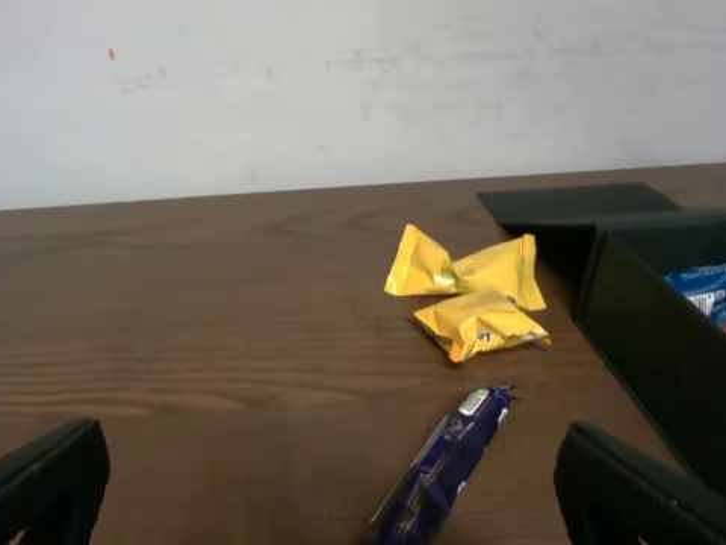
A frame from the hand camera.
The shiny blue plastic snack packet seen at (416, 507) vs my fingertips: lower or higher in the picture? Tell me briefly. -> In the picture, the shiny blue plastic snack packet seen at (416, 507) appears lower than the fingertips.
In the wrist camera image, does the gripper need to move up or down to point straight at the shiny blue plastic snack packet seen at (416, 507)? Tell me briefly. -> Down, in the camera frame.
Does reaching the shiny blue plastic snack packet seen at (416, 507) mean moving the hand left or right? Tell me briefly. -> right
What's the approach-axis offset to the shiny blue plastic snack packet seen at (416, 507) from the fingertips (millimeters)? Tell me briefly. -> Still 88 mm.
